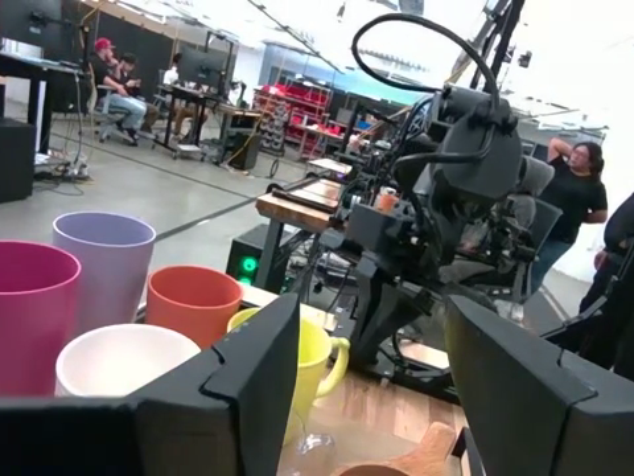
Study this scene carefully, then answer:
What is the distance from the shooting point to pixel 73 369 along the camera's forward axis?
10.63 inches

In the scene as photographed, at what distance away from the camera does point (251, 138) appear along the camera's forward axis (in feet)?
18.95

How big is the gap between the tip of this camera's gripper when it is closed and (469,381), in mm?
28

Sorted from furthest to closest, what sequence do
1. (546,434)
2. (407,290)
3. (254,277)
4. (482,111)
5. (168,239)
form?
(168,239)
(254,277)
(407,290)
(482,111)
(546,434)

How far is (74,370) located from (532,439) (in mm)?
281

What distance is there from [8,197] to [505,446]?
13.027 feet

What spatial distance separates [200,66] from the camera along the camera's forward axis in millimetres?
5512

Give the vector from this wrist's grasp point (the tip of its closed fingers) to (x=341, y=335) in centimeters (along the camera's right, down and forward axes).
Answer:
(3.2, 16.7, 71.4)

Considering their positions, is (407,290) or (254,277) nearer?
(407,290)

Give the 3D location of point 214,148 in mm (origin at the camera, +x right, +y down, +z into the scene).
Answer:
(-1406, -1234, 6015)

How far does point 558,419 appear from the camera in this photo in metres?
0.06

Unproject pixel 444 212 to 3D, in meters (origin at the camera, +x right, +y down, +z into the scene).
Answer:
(0.107, -0.022, 0.352)

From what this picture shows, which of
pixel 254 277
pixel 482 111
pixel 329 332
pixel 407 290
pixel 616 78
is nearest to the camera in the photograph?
pixel 482 111

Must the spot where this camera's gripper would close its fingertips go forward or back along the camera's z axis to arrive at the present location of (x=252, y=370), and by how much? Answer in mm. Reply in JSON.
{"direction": "back", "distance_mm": 42}

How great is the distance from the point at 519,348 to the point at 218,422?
2.02 inches

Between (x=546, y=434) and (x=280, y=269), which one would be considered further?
(x=280, y=269)

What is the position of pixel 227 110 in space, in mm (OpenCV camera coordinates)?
(-1144, -1649, 5611)

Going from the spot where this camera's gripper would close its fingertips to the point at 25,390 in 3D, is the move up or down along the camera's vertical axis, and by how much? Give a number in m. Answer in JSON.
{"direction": "down", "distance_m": 0.077}

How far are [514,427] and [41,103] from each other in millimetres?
4660

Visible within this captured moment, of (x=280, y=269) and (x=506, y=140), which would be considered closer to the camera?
(x=506, y=140)

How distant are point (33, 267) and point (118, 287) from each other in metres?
0.06

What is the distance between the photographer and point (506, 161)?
32.2 cm

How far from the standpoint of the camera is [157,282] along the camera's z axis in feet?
1.22

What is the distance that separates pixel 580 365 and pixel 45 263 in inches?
13.26

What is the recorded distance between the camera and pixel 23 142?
129.24 inches

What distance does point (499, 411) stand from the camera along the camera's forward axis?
75 millimetres

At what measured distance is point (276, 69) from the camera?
18.084 ft
